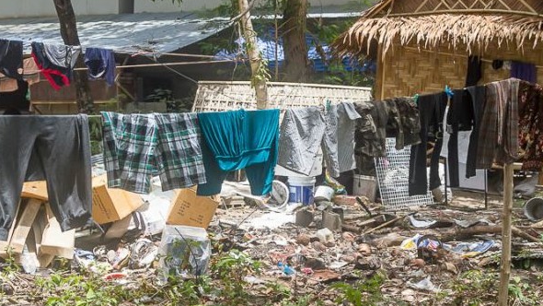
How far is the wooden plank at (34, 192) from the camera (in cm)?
748.0
